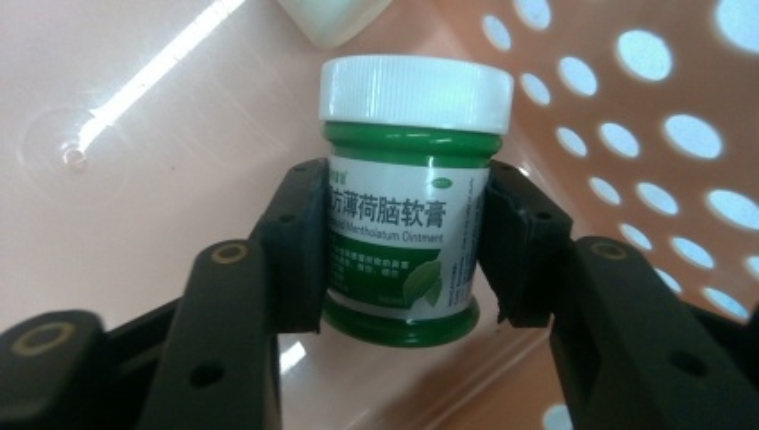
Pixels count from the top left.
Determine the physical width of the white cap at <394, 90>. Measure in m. About 0.013 meters.
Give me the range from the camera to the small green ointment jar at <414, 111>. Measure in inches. About 3.0 inches.
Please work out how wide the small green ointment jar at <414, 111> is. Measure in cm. About 3.5 centimeters.
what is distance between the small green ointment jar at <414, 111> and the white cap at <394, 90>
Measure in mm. About 6 millimeters.
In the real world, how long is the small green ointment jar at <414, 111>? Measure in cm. About 6.0 centimeters.
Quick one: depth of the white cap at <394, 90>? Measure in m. About 0.077 meters.
